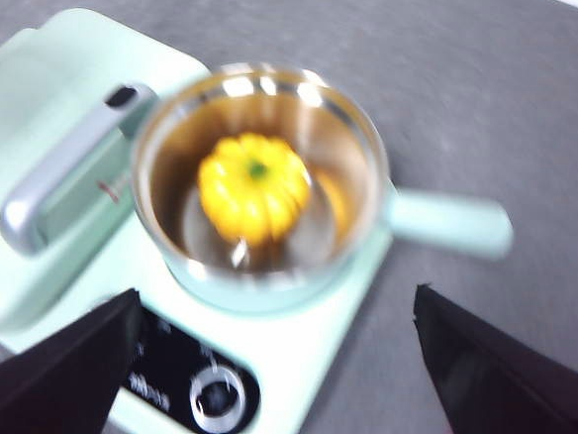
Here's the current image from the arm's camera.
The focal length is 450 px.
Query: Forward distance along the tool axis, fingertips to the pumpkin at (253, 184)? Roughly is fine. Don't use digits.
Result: seven inches
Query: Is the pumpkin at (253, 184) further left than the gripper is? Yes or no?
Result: yes
